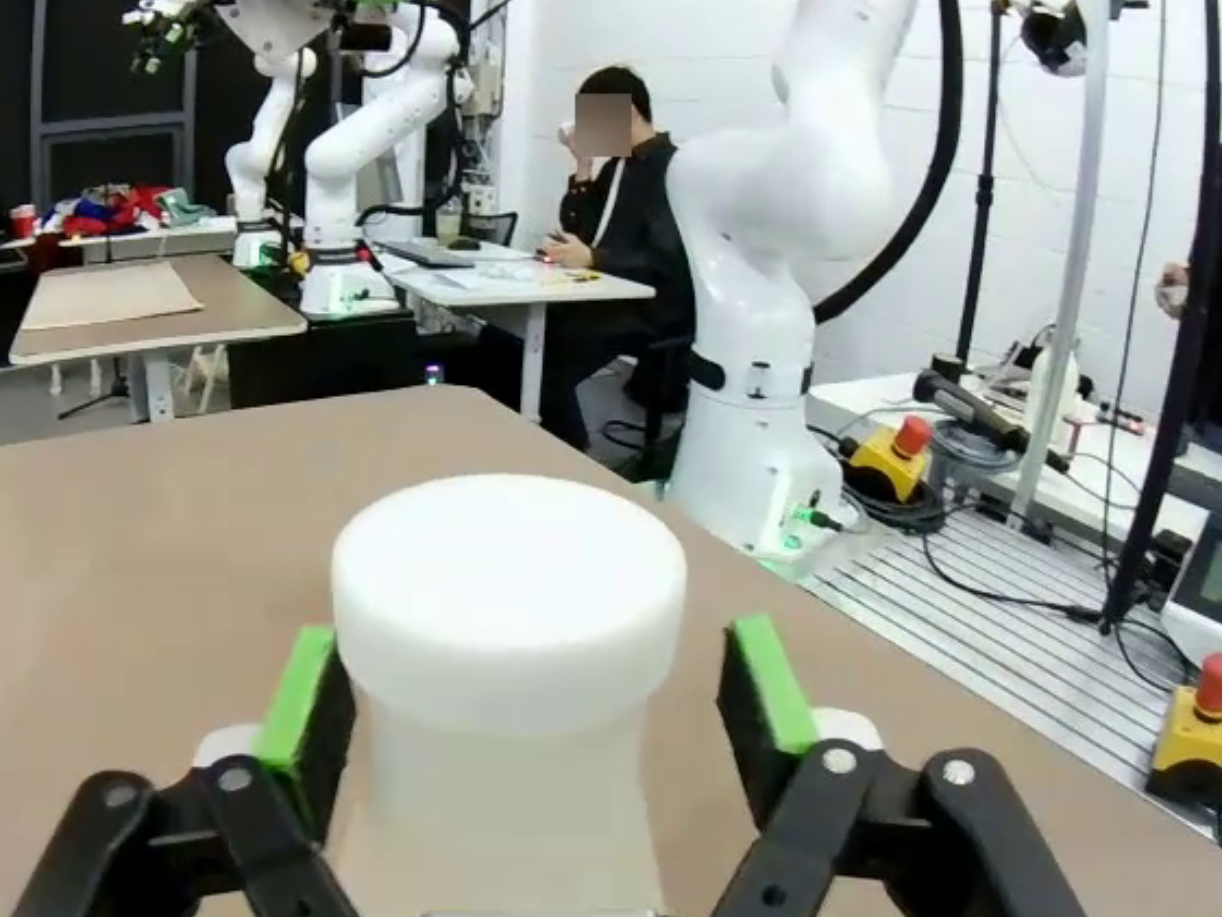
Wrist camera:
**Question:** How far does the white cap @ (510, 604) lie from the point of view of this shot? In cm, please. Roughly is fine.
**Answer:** about 9 cm

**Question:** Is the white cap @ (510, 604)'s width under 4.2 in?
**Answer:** yes

